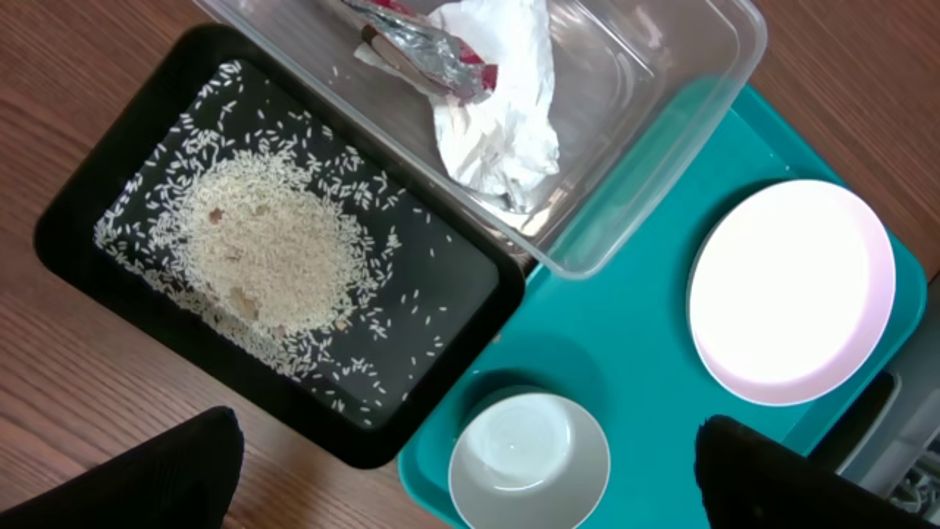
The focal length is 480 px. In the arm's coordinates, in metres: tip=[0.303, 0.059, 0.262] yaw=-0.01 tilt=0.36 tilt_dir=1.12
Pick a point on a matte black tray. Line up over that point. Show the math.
Matte black tray: pixel (448, 274)
Going straight down, the gripper lands at: (413, 264)
Error right in the image ≈ 0.026 m
Error up in the image ≈ -0.008 m
Image right, in the arm's axes = (cos(yaw), sin(yaw)) = (cos(-0.01), sin(-0.01)) = (1.000, -0.010)
Image up, in the arm's axes = (-sin(yaw), cos(yaw)) = (0.010, 1.000)
Move = error right × image right + error up × image up = 0.026 × (1.000, -0.010) + (-0.008) × (0.010, 1.000) = (0.026, -0.008) m
Target = tip + move = (0.303, 0.059) + (0.026, -0.008) = (0.329, 0.051) m
Distance to move = √(0.026² + (-0.008)²) = 0.027 m
Lined up already (within 0.02 m)? 0.027 ≥ 0.02, so no
